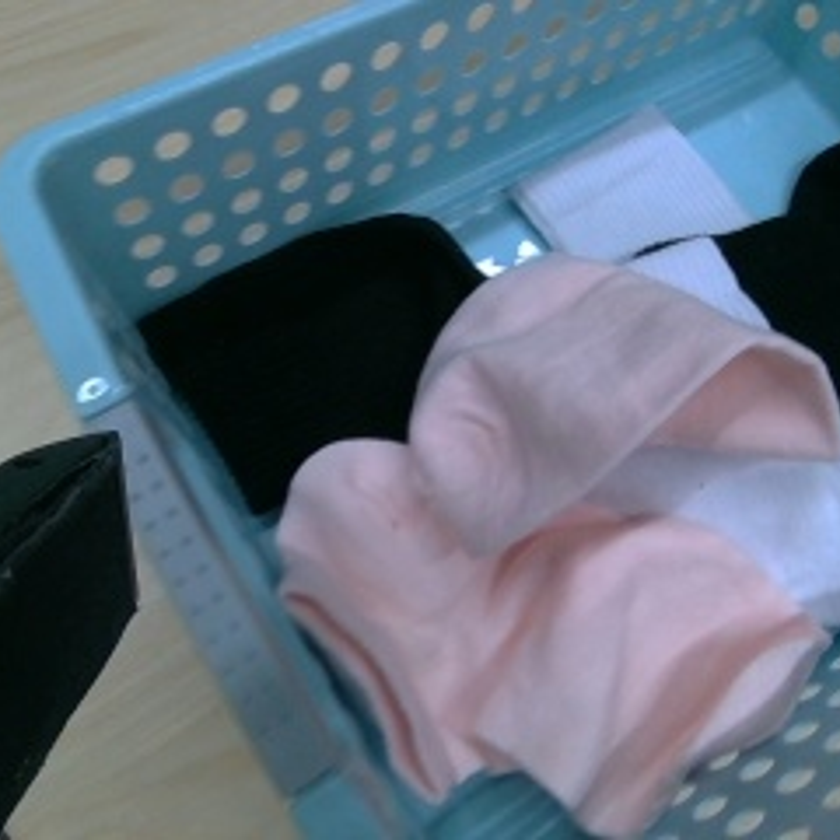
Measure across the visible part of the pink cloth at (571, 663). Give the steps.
Actual size ≈ 12.6 cm
Edges: (284, 587), (782, 719)
Size in the image = √((782 − 284)² + (719 − 587)²) = 515 px
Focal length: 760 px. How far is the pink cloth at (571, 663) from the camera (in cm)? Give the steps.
Depth = focal length × actual size ÷ size in the image = 760 × 12.6 ÷ 515 = 18.6 cm
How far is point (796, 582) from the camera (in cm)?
20.7
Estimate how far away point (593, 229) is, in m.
0.261
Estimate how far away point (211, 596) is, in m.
0.137
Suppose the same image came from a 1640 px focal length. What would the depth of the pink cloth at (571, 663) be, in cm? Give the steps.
Depth = focal length × actual size ÷ size in the image = 1640 × 12.6 ÷ 515 = 40.1 cm
